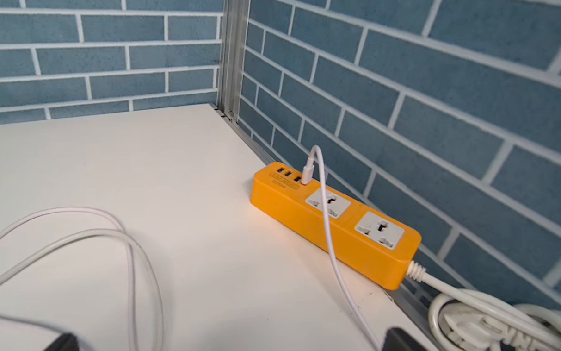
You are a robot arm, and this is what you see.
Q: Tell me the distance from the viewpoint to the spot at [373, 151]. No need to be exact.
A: approx. 0.37 meters
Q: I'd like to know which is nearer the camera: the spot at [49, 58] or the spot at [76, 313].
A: the spot at [76, 313]
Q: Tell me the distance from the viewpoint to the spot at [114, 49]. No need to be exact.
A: approx. 0.41 meters
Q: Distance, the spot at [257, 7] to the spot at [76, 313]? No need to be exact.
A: approx. 0.47 meters
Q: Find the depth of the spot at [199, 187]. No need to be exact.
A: approx. 0.35 meters
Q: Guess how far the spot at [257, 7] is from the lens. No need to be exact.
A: approx. 0.50 meters
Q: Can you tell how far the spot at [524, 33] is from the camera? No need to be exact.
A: approx. 0.25 meters
